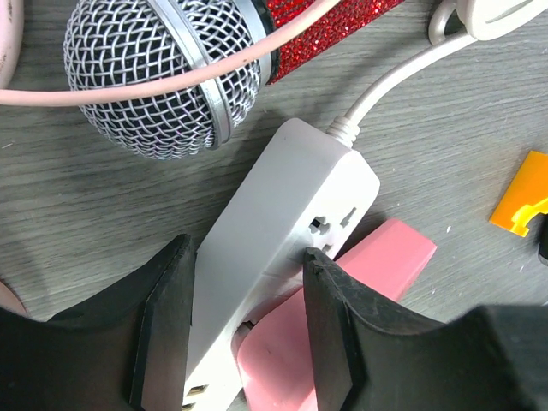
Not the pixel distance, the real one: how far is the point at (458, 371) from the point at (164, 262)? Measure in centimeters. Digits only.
9

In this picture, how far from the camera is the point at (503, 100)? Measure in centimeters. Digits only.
25

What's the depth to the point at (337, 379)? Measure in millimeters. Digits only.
88

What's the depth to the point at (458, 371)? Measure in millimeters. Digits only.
44

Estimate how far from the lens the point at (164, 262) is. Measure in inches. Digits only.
4

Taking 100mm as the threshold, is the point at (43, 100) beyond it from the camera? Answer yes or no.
No.

